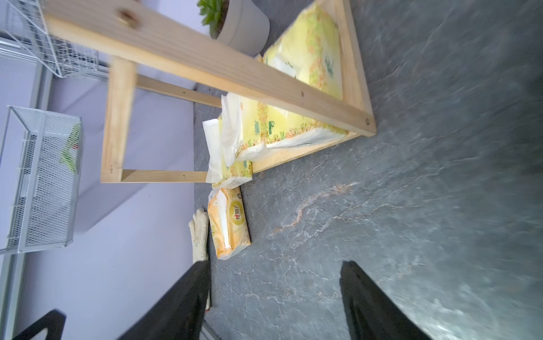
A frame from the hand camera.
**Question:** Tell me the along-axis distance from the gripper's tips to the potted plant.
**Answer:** 0.324 m

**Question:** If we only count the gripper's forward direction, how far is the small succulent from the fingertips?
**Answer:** 0.331 m

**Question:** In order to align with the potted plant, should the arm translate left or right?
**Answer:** left

